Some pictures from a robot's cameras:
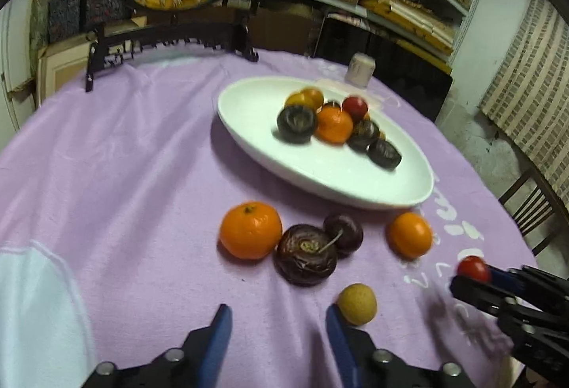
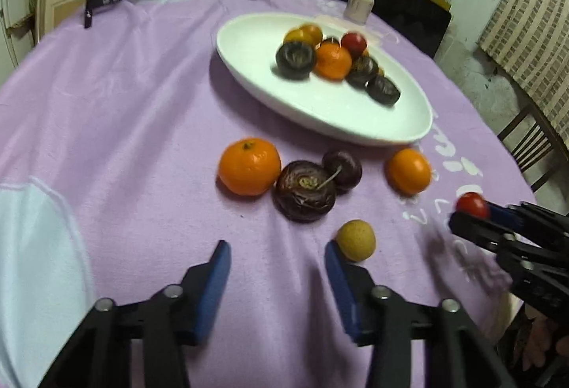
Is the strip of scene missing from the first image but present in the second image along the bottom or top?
Bottom
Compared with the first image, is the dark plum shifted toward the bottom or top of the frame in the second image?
Top
